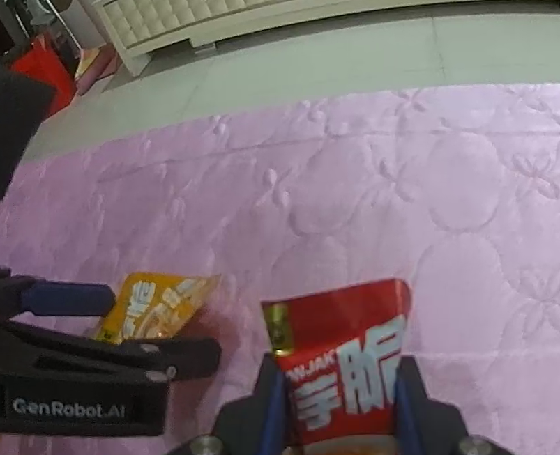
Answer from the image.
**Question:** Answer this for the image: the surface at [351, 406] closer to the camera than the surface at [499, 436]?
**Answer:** Yes

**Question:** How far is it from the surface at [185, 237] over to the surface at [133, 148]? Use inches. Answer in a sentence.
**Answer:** The direct distance between the surface at [185, 237] and the surface at [133, 148] works out to 5.1 inches.

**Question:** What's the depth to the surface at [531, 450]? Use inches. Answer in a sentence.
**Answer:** The surface at [531, 450] appears at a camera distance of 4.7 inches.

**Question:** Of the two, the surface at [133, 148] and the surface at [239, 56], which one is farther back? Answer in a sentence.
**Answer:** Between the surface at [133, 148] and the surface at [239, 56], the greater distance from the camera belongs to the surface at [239, 56].

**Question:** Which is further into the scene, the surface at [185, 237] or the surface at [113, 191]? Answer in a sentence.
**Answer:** Comparing the surface at [185, 237] with the surface at [113, 191], the object at greater depth is the surface at [113, 191].

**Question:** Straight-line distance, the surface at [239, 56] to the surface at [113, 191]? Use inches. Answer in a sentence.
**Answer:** Going straight from the surface at [239, 56] to the surface at [113, 191] covers 45.4 inches.

